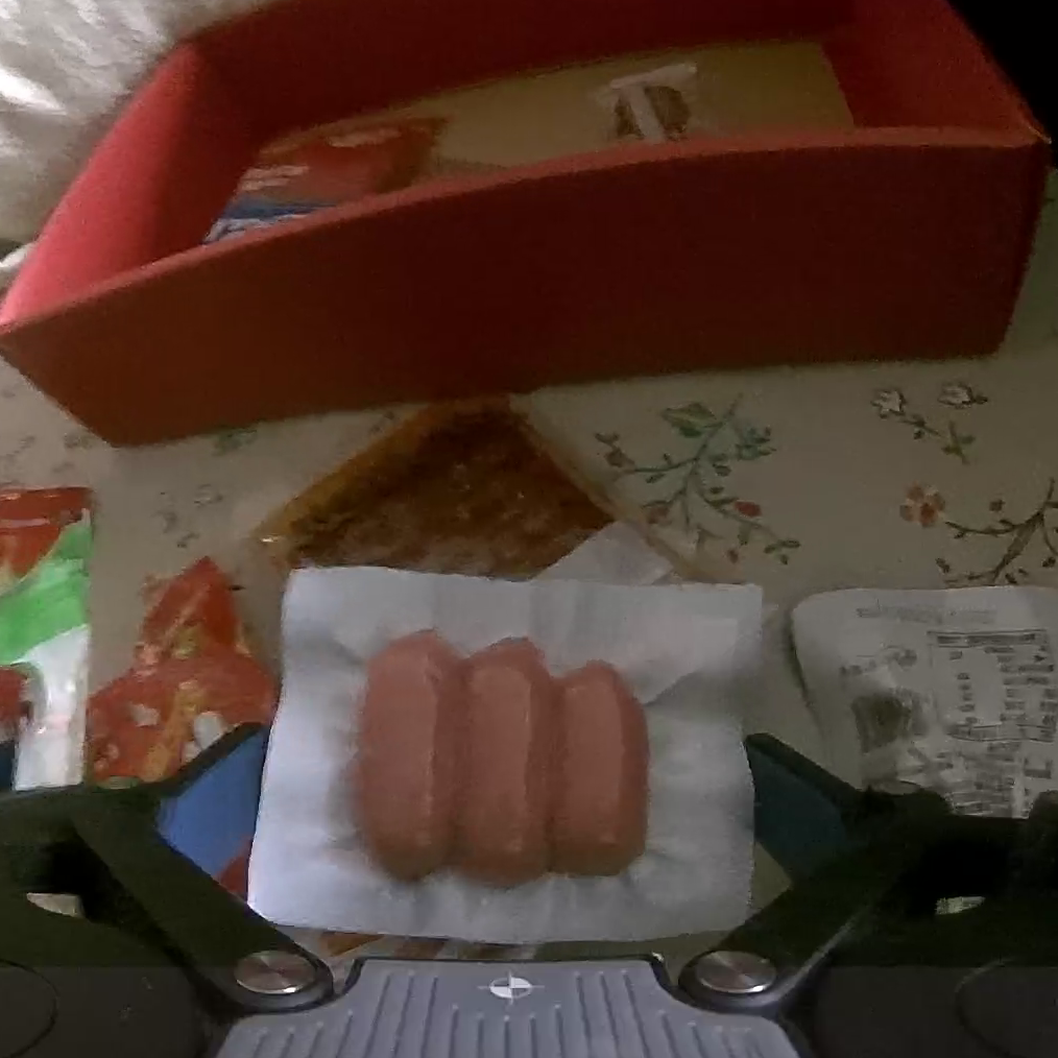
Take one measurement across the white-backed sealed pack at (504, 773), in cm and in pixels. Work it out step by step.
Physical span ≈ 6.4 cm
Edges: (497, 941), (514, 581)
Span in pixels = √((514 − 497)² + (941 − 581)²) = 360 px
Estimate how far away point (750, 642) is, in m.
0.136
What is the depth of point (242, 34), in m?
0.269
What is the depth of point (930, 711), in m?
0.158
